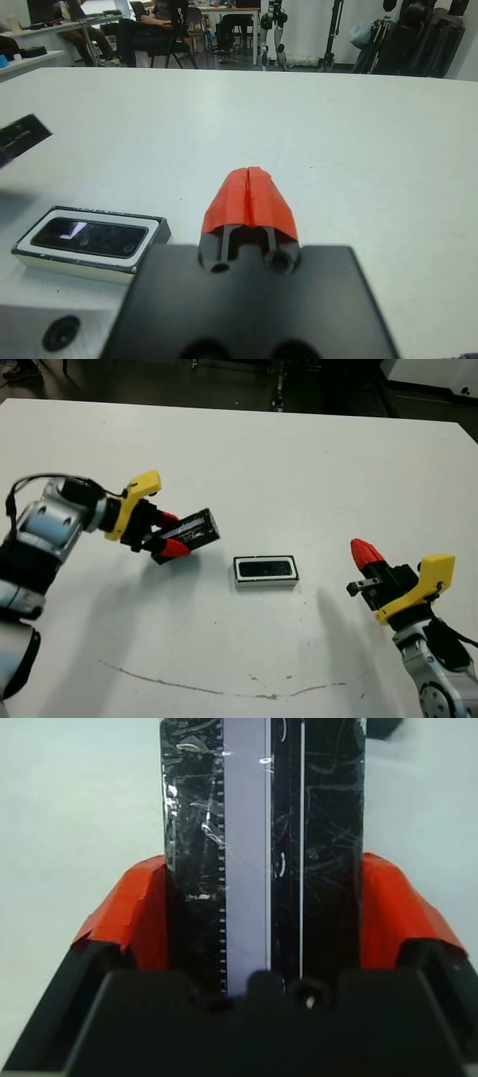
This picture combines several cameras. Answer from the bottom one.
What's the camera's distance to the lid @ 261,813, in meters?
0.109 meters
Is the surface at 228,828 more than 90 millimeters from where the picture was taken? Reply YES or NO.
YES
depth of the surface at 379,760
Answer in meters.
0.174 meters
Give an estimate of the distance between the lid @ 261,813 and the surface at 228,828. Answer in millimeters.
12 millimeters
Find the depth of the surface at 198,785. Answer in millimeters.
111 millimeters
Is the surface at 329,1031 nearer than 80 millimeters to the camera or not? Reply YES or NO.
YES
